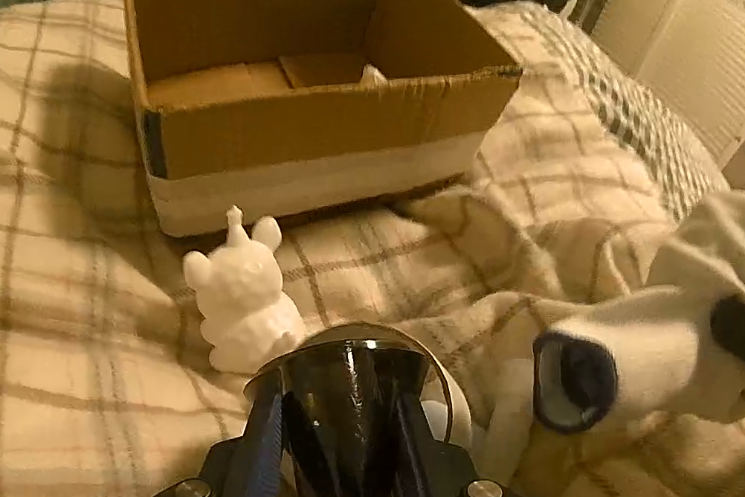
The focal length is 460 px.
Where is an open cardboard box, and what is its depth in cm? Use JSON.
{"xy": [309, 154], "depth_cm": 22.4}
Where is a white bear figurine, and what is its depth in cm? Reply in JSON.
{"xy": [246, 306], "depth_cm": 21.4}
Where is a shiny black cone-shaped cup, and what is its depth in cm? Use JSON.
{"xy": [350, 429], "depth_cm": 10.4}
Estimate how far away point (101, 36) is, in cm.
31.2
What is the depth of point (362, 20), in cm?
36.2
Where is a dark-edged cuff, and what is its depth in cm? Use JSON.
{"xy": [573, 385], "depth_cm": 12.0}
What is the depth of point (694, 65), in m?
1.633
